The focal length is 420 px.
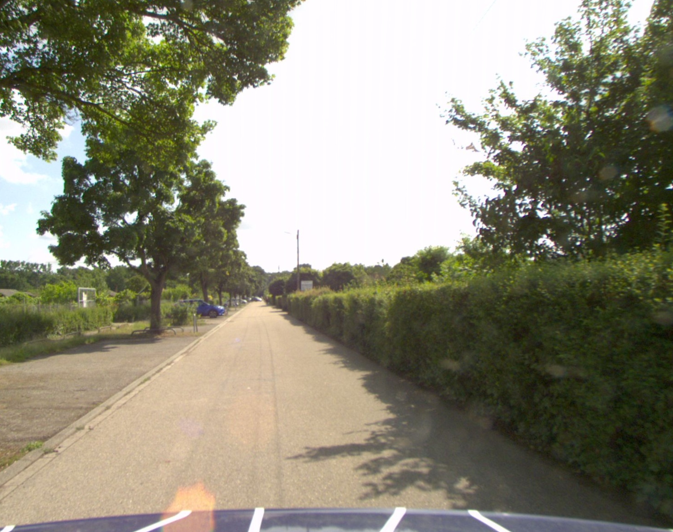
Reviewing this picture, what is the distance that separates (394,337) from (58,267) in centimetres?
1259

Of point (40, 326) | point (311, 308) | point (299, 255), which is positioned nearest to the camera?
point (40, 326)

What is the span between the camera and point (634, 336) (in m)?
3.35

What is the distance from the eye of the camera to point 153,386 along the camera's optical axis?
24.4 feet

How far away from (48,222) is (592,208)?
57.9 ft

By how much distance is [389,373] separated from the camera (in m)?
8.66

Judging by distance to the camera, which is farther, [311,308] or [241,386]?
[311,308]

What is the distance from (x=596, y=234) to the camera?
22.6 feet

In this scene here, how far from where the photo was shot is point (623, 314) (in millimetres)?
3443

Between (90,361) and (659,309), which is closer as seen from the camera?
(659,309)

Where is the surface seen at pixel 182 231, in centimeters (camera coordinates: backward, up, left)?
(-1425, 125, 556)

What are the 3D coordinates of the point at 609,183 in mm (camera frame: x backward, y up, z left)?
(-6003, 985, -3272)

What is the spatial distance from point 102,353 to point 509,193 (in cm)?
1145

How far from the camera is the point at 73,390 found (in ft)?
22.8

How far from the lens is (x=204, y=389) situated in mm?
7305

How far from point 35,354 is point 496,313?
11980 mm

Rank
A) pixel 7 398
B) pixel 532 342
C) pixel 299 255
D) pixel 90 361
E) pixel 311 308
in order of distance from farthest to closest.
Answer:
pixel 299 255 → pixel 311 308 → pixel 90 361 → pixel 7 398 → pixel 532 342

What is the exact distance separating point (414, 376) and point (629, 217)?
12.5ft

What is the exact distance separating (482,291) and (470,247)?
32.1ft

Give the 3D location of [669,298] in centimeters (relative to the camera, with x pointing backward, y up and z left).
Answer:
(-326, -24, -217)

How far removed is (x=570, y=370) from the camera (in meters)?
3.75

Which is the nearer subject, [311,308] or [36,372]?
[36,372]

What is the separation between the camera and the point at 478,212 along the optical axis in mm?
7051
